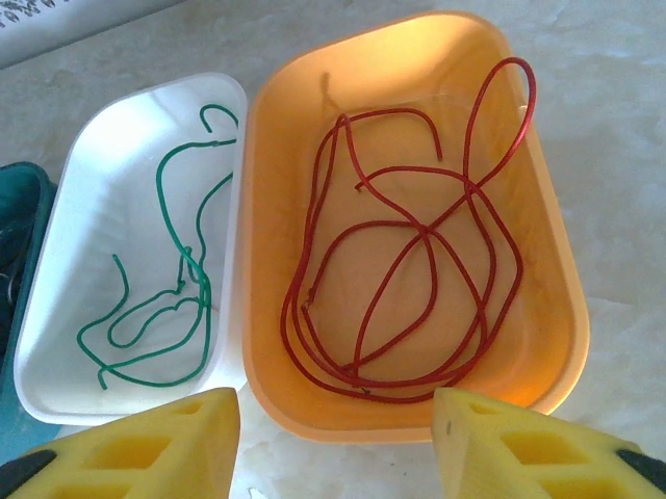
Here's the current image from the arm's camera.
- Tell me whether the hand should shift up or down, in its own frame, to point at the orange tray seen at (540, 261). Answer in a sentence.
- To aim directly at the orange tray seen at (540, 261), the end effector must shift, in its own frame, down.
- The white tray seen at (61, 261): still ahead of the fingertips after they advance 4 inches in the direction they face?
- yes
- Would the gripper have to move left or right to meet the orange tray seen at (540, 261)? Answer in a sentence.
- To reach the orange tray seen at (540, 261), the hand has to go right.
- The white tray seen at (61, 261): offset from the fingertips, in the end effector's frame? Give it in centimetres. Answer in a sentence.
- In the gripper frame, the offset from the fingertips to the white tray seen at (61, 261) is 20.2 centimetres left, 6.4 centimetres down and 20.2 centimetres forward.
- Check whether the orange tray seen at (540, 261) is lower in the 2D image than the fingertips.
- No.
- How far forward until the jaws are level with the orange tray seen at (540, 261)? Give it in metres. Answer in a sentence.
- In the pointing direction, the distance still to close between the jaws and the orange tray seen at (540, 261) is 0.119 metres.
